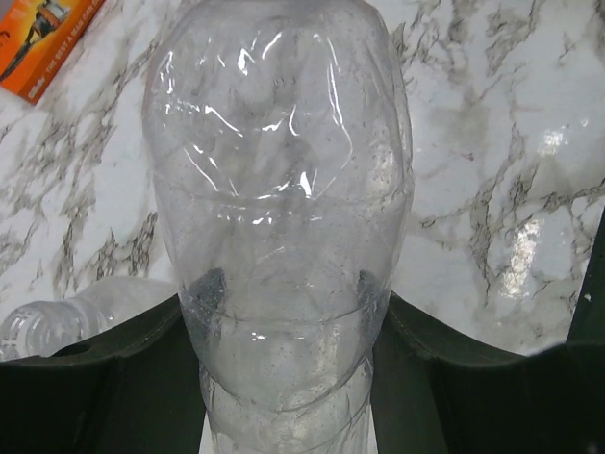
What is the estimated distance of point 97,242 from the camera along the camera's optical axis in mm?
394

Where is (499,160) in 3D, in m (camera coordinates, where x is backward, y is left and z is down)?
(-0.319, -0.169, -0.057)

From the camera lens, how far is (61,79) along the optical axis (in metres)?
0.462

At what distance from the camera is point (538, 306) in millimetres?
288

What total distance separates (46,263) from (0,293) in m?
0.064

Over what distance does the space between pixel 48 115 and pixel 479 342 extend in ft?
1.742

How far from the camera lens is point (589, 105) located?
12.31 inches

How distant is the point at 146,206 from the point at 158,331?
0.330m

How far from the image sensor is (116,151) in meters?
0.416

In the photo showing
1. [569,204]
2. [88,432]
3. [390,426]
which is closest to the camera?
[88,432]

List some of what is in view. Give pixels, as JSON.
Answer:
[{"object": "clear bottle", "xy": [286, 179]}]

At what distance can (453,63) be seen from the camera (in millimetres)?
349

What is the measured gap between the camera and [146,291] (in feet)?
1.187

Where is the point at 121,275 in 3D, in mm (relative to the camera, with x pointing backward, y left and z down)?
(-379, 182, 49)

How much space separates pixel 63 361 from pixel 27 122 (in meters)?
0.511

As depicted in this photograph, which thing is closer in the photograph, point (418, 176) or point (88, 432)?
point (88, 432)

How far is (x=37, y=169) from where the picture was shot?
43.7cm

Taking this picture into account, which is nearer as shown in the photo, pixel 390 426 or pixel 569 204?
pixel 390 426
